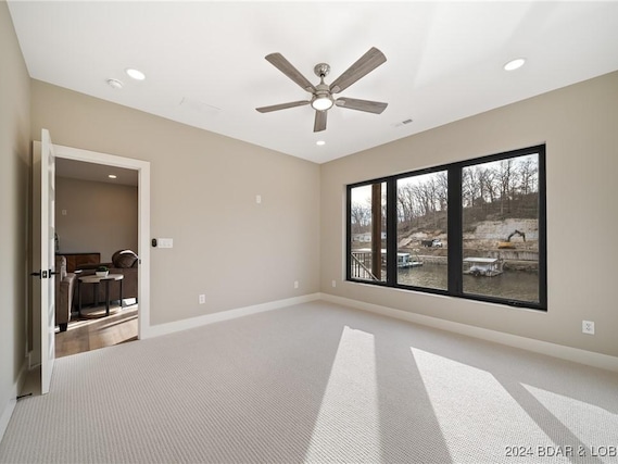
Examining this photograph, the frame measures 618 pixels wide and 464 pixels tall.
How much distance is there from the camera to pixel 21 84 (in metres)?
2.29

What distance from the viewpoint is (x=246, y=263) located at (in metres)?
4.30

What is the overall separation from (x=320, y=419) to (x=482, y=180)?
3.23 meters

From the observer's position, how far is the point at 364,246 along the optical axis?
4885 mm

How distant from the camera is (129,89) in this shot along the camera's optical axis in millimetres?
2852

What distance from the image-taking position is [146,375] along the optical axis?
2.41 metres

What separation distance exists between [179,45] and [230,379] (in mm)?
2722

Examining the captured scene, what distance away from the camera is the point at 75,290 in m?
4.46

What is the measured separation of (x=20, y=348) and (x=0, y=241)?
111cm

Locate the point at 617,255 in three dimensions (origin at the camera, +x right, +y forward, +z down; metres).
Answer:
(2.74, 2.45, 0.21)

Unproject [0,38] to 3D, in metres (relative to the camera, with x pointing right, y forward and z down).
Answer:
(-1.92, 1.76, -1.21)

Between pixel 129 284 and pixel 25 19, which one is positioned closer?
pixel 25 19

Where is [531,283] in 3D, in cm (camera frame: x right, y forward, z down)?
(243, 302, 56)

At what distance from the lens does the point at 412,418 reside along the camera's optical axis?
181 cm

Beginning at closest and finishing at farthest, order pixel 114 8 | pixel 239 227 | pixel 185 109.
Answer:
pixel 114 8 → pixel 185 109 → pixel 239 227

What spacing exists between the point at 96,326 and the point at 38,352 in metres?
1.15

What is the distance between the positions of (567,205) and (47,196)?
464 centimetres

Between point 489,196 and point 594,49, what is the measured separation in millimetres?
1557

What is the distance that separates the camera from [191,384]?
226 centimetres

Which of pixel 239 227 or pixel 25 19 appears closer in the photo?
pixel 25 19

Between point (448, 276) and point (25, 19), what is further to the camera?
point (448, 276)

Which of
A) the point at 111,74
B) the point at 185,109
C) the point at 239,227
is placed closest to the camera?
the point at 111,74

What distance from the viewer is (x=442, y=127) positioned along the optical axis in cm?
364
